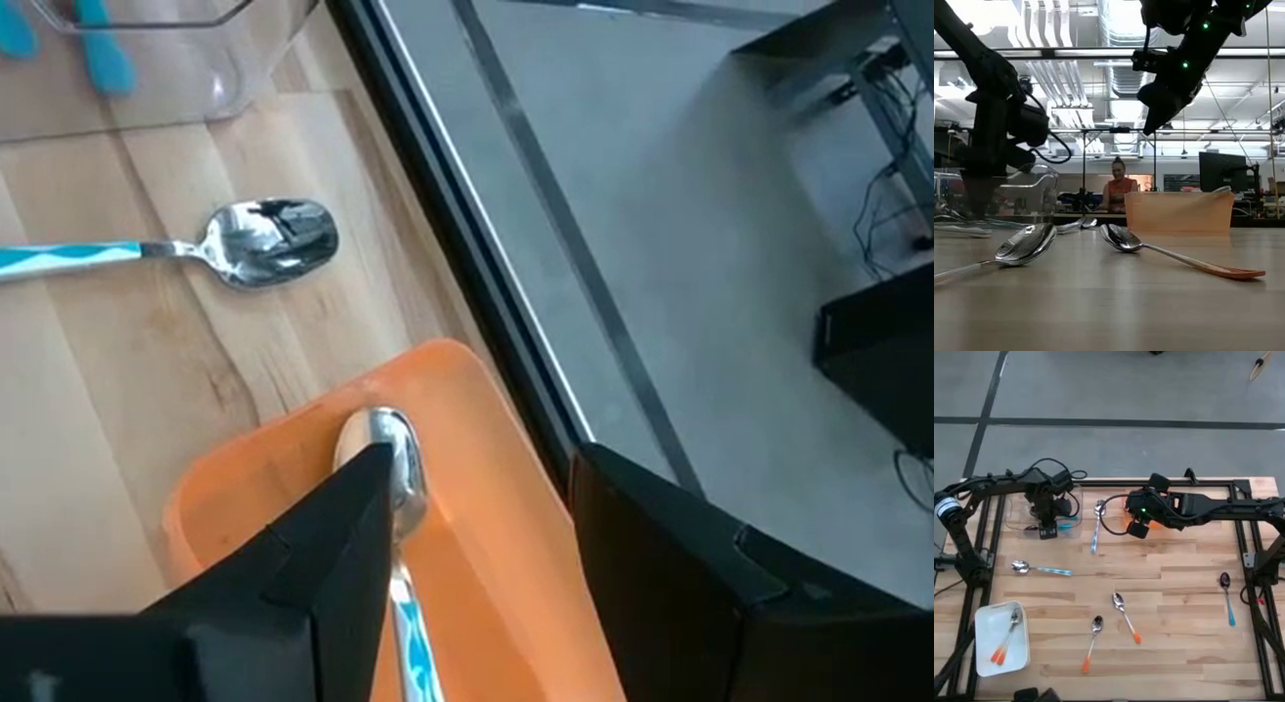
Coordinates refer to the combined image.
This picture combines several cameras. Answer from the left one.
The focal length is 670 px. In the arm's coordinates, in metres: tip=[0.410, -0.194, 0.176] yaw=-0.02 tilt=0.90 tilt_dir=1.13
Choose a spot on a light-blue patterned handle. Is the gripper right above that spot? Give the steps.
Light-blue patterned handle: at (416, 651)
Spot straight below the gripper: (249, 585)
Offset right in the picture ≈ 0.051 m
Offset up in the picture ≈ -0.023 m
Picture right, in the arm's axes = (cos(yaw), sin(yaw)) = (cos(-0.02), sin(-0.02)) = (1.000, -0.020)
Picture up, in the arm's axes = (-sin(yaw), cos(yaw)) = (0.020, 1.000)
Move = offset right × picture right + offset up × picture up = 0.051 × (1.000, -0.020) + (-0.023) × (0.020, 1.000) = (0.051, -0.024) m
New position = tip + move = (0.410, -0.194) + (0.051, -0.024) = (0.461, -0.218) m
Distance to move = √(0.051² + (-0.024)²) = 0.056 m
Lined up (within 0.02 m)? 0.056 ≥ 0.02, so no
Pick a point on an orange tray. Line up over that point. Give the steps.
Orange tray: at (489, 535)
Spot straight below the gripper: (249, 585)
Offset right in the picture ≈ 0.096 m
Offset up in the picture ≈ 0.025 m
Picture right, in the arm's axes = (cos(yaw), sin(yaw)) = (cos(-0.02), sin(-0.02)) = (1.000, -0.020)
Picture up, in the arm's axes = (-sin(yaw), cos(yaw)) = (0.020, 1.000)
Move = offset right × picture right + offset up × picture up = 0.096 × (1.000, -0.020) + 0.025 × (0.020, 1.000) = (0.097, 0.023) m
New position = tip + move = (0.410, -0.194) + (0.097, 0.023) = (0.507, -0.171) m
Distance to move = √(0.097² + 0.023²) = 0.100 m
Lined up to begin with (within 0.02 m)? 0.100 ≥ 0.02, so no
